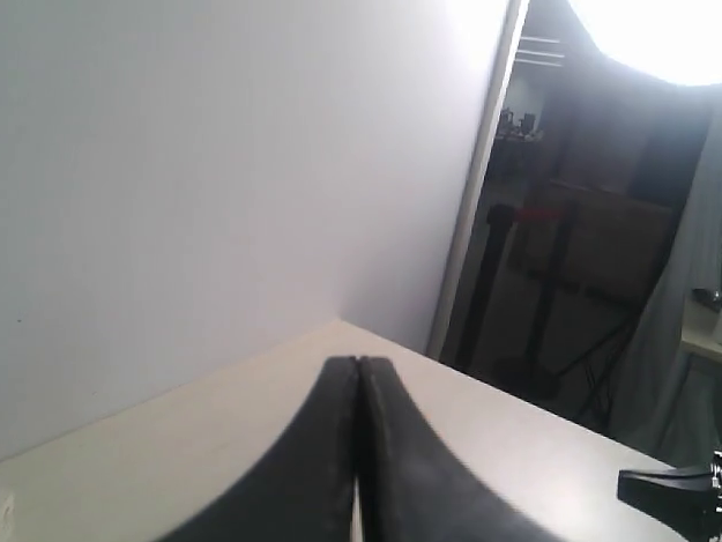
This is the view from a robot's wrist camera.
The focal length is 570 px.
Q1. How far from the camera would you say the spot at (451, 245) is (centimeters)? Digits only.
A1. 163.2

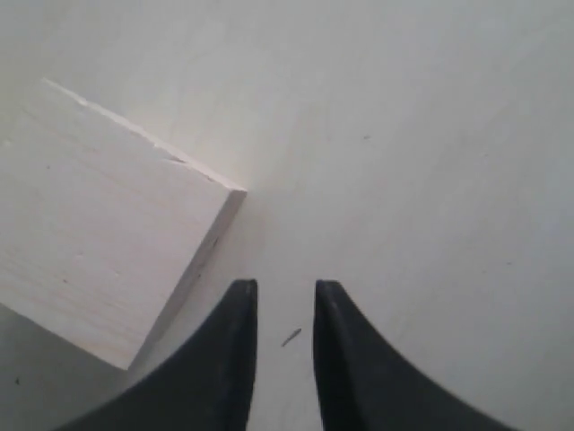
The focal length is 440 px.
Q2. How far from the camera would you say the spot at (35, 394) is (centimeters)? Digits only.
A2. 24.1

